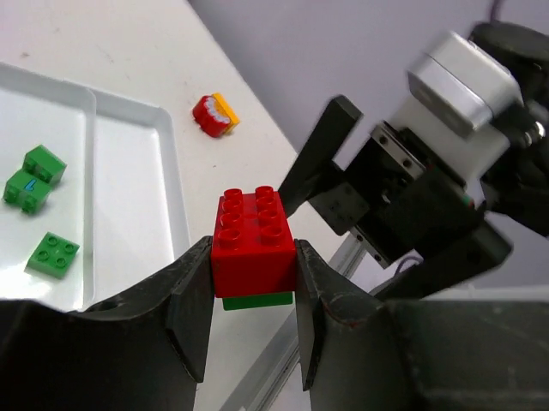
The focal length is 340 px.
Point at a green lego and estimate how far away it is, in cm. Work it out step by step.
Pixel: (52, 257)
Edge pixels: (45, 273), (61, 237)
Apparent size = √((61 − 45)² + (273 − 237)²) = 39 px
Actual size ≈ 3.6 cm
Distance = focal length × actual size / apparent size = 340 × 3.6 / 39 = 31.4 cm
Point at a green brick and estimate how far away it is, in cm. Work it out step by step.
Pixel: (280, 299)
Edge pixels: (223, 304), (292, 298)
Apparent size = √((292 − 223)² + (304 − 298)²) = 69 px
Actual size ≈ 2.8 cm
Distance = focal length × actual size / apparent size = 340 × 2.8 / 69 = 13.8 cm
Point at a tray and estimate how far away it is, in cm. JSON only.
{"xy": [115, 205], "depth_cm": 39.9}
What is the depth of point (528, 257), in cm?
62.1
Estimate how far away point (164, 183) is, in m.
0.46
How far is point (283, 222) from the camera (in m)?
0.14
